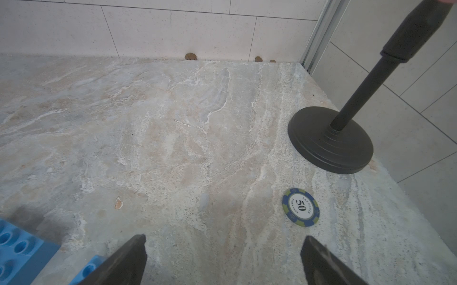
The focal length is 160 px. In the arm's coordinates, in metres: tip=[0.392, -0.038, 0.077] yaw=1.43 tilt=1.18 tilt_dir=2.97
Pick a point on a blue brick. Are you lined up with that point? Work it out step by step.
Blue brick: at (38, 249)
Where the gripper would land if it went straight down: (217, 261)
Offset right in the picture: about -0.140 m
Offset up in the picture: about 0.001 m
Picture right, in the arm's axes = (cos(yaw), sin(yaw)) = (cos(1.43), sin(1.43)) = (0.140, 0.990)
Picture up, in the arm's axes = (-sin(yaw), cos(yaw)) = (-0.990, 0.140)
Move = offset right * picture right + offset up * picture up = -0.140 * (0.140, 0.990) + 0.001 * (-0.990, 0.140) = (-0.021, -0.138) m
Goal = tip + move = (0.392, -0.038) + (-0.021, -0.138) = (0.371, -0.176) m
Distance to move = sqrt((-0.021)^2 + (-0.138)^2) = 0.140 m
Lined up (within 0.02 m)? 0.140 >= 0.02, so no
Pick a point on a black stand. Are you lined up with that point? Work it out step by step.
Black stand: at (329, 139)
Where the gripper would land if it went straight down: (217, 261)
Offset right in the picture: about 0.150 m
Offset up in the picture: about 0.133 m
Picture right, in the arm's axes = (cos(yaw), sin(yaw)) = (cos(1.43), sin(1.43)) = (0.140, 0.990)
Picture up, in the arm's axes = (-sin(yaw), cos(yaw)) = (-0.990, 0.140)
Move = offset right * picture right + offset up * picture up = 0.150 * (0.140, 0.990) + 0.133 * (-0.990, 0.140) = (-0.111, 0.167) m
Goal = tip + move = (0.392, -0.038) + (-0.111, 0.167) = (0.281, 0.129) m
Distance to move = sqrt((-0.111)^2 + 0.167^2) = 0.201 m
Lined up (within 0.02 m)? 0.201 >= 0.02, so no
